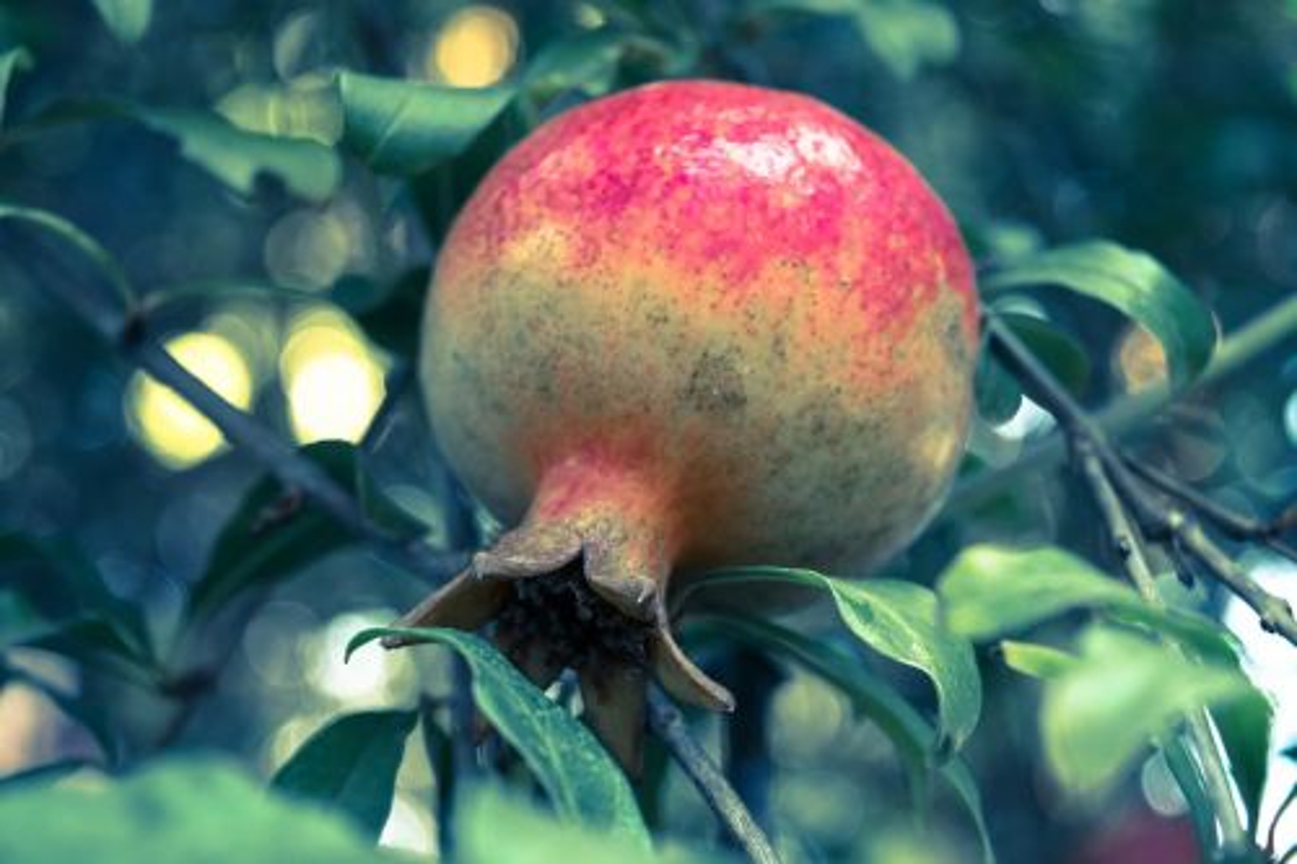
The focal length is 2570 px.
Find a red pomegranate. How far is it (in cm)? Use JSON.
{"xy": [688, 372], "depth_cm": 38.3}
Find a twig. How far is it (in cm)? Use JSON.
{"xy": [1121, 540], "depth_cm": 39.1}
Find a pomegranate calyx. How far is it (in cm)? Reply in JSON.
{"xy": [574, 626], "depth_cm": 39.9}
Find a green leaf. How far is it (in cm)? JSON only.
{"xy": [1054, 592], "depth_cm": 31.1}
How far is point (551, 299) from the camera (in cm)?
39.0
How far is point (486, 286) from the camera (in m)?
0.40
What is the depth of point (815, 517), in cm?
39.7
